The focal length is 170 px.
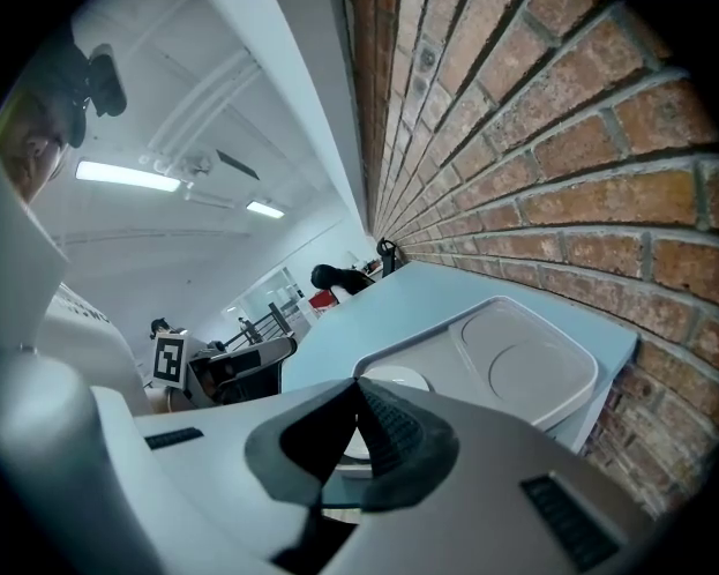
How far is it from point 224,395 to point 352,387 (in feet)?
0.581

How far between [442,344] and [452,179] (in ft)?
1.164

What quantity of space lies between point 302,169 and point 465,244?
11.756 feet

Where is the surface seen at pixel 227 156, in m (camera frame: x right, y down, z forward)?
(-1.705, -1.721, 1.641)

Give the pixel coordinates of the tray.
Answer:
(523, 364)

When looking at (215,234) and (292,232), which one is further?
(292,232)

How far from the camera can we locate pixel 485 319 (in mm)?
251

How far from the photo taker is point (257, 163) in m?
2.153

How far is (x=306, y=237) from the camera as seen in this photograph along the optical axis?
13.534ft

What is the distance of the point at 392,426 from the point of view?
0.069m

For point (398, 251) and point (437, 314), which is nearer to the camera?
point (437, 314)

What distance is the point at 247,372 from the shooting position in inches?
6.58

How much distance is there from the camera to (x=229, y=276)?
391.6 centimetres

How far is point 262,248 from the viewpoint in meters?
4.088

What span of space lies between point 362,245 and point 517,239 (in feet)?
12.985

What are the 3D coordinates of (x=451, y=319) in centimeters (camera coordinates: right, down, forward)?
(17.1, 5.8, 29.8)

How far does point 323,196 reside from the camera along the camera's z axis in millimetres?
3961

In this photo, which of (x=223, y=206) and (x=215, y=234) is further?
(x=215, y=234)
